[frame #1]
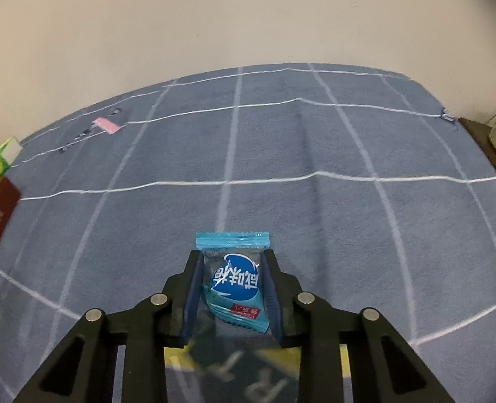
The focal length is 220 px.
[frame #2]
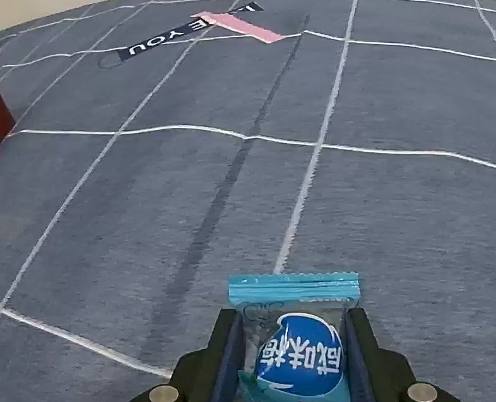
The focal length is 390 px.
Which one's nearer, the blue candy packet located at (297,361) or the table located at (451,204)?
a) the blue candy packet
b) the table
a
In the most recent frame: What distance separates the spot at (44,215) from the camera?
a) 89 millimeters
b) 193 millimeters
b
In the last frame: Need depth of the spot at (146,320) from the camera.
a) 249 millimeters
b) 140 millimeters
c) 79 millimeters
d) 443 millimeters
b
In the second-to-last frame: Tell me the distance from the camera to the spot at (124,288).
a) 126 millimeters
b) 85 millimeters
a
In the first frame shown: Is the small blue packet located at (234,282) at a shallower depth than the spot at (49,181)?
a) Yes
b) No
a
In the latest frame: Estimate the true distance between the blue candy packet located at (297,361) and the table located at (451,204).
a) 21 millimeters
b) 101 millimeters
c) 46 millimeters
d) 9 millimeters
b
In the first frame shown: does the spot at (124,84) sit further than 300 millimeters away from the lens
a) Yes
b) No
a
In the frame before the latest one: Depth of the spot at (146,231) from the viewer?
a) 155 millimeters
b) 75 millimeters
a
